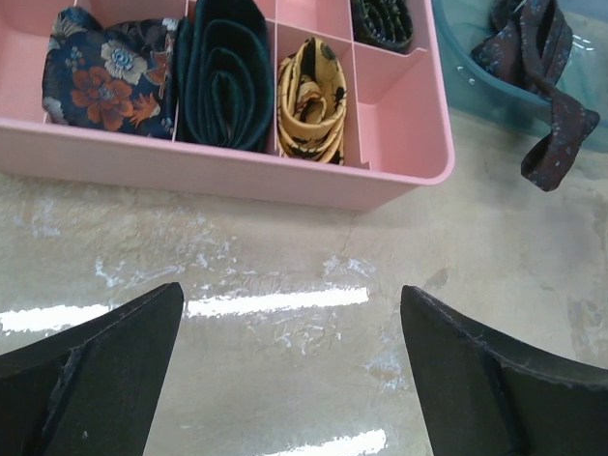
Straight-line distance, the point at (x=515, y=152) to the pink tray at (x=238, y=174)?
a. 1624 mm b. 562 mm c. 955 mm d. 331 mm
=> d. 331 mm
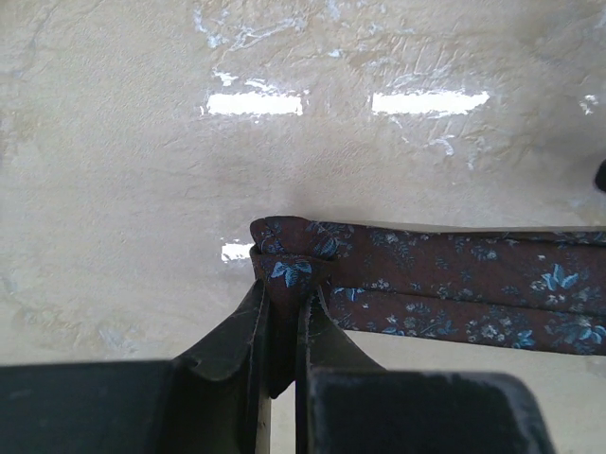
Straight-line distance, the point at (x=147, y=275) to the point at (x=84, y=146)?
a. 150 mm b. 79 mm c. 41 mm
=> b. 79 mm
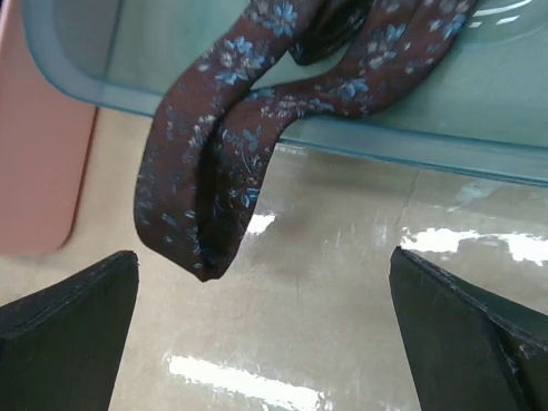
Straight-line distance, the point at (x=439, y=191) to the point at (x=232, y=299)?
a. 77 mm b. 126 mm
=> b. 126 mm
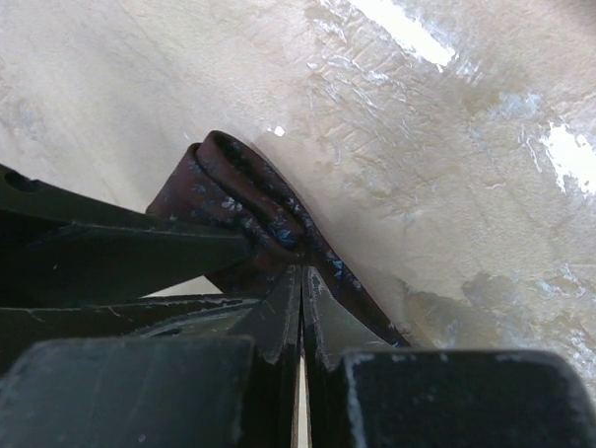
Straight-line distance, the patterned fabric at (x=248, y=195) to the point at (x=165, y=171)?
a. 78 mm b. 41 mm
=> a. 78 mm
